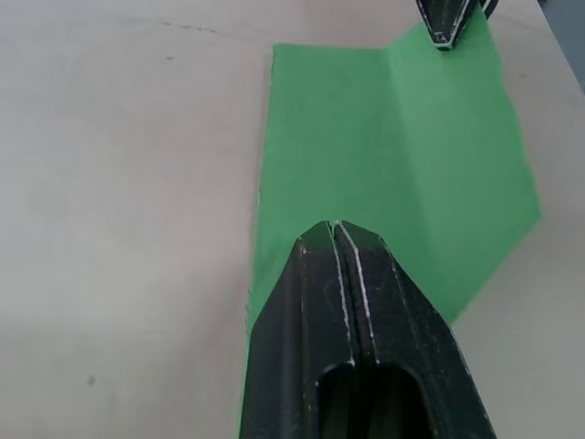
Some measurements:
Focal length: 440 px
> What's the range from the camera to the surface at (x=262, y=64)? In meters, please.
0.157 m.
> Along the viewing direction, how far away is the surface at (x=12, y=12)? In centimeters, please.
14.8 cm.
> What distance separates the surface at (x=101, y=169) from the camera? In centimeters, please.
12.1 cm.
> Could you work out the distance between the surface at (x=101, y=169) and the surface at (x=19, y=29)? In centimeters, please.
6.7 cm.
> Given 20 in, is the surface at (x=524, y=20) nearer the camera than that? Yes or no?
Yes.
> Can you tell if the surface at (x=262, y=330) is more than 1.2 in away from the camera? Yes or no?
Yes.
